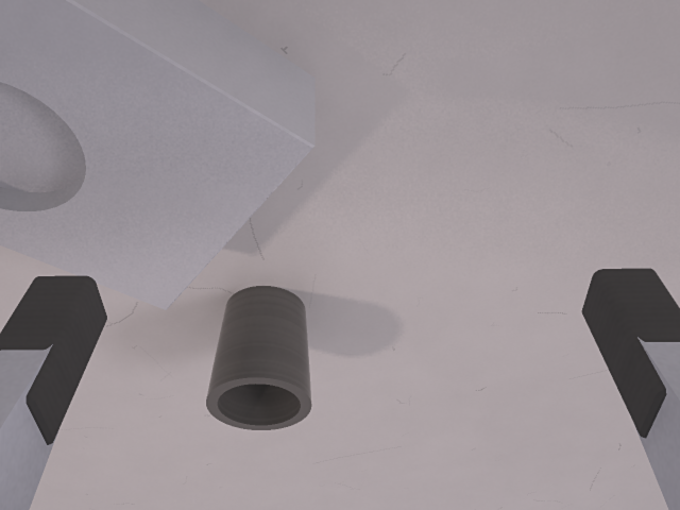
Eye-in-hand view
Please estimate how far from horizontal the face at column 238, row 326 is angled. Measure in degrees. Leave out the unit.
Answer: 86
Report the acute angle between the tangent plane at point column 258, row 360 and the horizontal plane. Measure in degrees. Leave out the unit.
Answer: 87
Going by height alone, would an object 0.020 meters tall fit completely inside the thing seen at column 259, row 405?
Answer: yes
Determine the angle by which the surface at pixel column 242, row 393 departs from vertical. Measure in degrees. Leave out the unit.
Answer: 3
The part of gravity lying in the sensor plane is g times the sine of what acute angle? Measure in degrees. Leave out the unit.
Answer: 47
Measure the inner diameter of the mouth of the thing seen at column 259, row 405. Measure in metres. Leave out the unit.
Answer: 0.028
